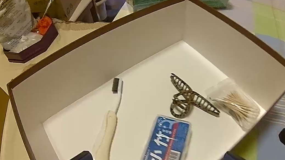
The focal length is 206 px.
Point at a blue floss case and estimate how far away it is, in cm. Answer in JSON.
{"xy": [166, 148], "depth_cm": 27.4}
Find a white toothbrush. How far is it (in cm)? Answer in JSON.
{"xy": [108, 130], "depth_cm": 31.5}
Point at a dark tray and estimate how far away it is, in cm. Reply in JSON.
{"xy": [35, 51], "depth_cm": 77.6}
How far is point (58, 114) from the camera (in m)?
0.334
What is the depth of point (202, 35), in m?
0.371
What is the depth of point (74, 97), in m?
0.338
